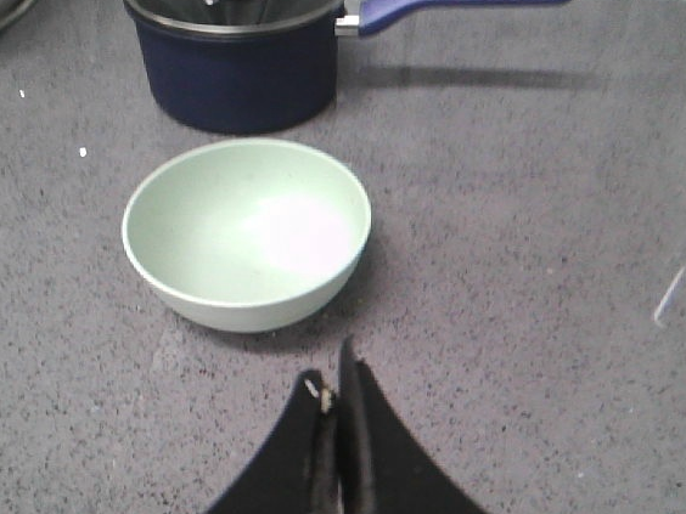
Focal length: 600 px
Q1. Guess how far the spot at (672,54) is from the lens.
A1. Roughly 57 centimeters.

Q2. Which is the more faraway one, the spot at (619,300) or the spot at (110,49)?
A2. I'd go with the spot at (110,49).

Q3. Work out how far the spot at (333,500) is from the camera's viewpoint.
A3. Approximately 9 centimeters.

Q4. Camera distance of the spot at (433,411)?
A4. About 31 centimeters.

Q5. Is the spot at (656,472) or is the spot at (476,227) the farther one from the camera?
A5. The spot at (476,227) is the farther one.

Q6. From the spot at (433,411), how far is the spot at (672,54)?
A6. My estimate is 46 centimeters.

